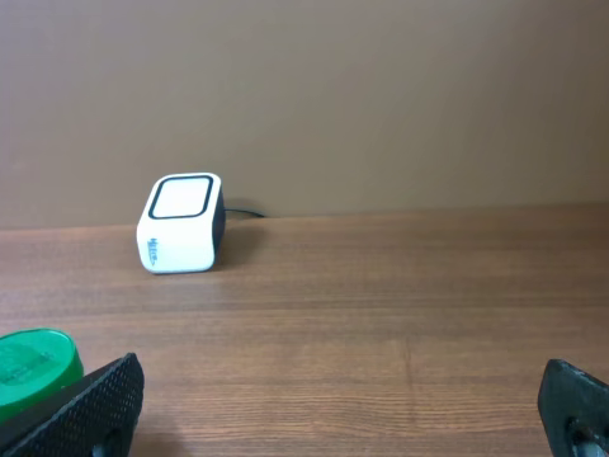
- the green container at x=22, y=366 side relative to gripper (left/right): left
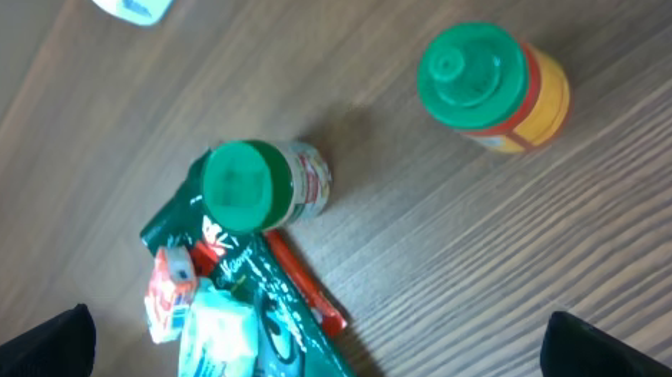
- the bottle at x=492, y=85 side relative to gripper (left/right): right
